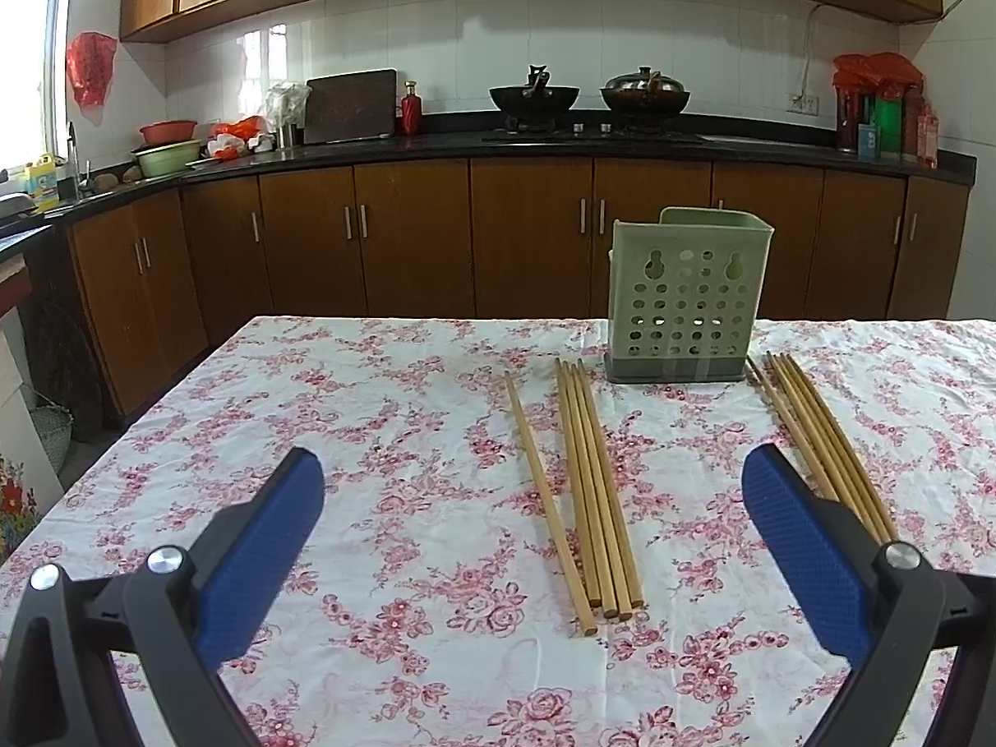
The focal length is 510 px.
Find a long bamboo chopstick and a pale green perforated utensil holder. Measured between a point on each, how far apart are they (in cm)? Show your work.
Long bamboo chopstick: pixel (523, 427), depth ≈ 36.6 cm
Pale green perforated utensil holder: pixel (687, 275), depth ≈ 39.3 cm
Difference across the image ≈ 17.4 cm
Depth difference = 39.3 − 36.6 = 2.7 cm
Distance = √(difference across the image² + depth difference²) = √(17.4² + 2.7²) = 17.6 cm
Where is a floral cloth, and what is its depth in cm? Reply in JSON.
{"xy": [417, 680], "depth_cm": 18.0}
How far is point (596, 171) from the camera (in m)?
1.480
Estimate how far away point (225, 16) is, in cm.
166.1
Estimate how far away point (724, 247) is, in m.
0.380
